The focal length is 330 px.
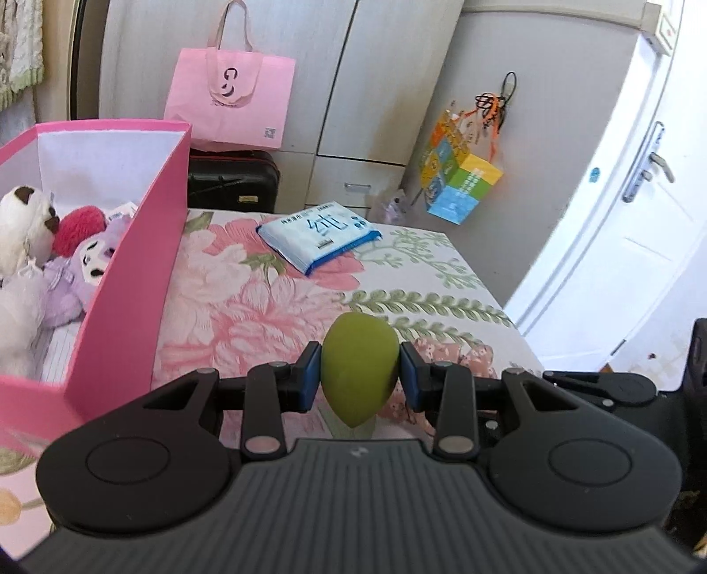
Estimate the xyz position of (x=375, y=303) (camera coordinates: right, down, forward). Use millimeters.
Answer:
(18, 30, 311)

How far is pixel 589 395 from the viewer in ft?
0.51

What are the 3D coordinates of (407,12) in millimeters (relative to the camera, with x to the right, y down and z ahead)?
(155, -784, 756)

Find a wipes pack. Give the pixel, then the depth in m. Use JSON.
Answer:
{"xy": [318, 232], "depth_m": 0.349}

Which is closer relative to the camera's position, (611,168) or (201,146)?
(611,168)

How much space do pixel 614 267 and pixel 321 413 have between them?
2.969 ft

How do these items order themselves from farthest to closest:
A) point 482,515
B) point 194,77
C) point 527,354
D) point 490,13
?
point 490,13 → point 194,77 → point 527,354 → point 482,515

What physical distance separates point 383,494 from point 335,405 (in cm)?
9.0

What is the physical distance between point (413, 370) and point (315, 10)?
954 millimetres

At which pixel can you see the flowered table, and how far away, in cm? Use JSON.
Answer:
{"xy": [441, 274], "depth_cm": 38.8}

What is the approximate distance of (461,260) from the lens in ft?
1.43

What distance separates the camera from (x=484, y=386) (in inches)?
3.69

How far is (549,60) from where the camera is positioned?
55.2cm

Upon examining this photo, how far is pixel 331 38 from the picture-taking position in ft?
2.49

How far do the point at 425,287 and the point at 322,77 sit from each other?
2.536ft

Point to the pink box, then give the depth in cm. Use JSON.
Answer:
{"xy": [133, 287], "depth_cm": 14.7}

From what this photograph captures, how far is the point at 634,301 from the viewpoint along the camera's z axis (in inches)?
34.31

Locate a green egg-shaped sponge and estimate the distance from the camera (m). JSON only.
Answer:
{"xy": [358, 367], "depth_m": 0.133}

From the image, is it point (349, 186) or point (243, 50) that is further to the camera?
point (349, 186)

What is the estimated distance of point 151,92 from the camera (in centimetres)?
67.5

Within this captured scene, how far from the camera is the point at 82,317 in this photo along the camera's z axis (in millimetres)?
185
